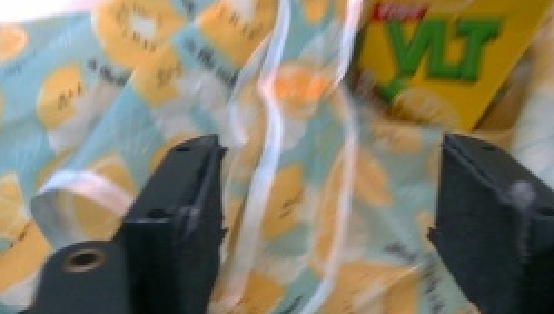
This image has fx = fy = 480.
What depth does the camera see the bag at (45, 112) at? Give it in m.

~0.21 m

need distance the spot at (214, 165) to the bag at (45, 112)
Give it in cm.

~15 cm

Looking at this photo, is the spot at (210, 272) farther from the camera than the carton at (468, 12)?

no

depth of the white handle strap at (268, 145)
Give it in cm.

~18 cm

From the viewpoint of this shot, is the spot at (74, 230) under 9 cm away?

no

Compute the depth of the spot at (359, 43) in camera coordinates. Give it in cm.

~22 cm

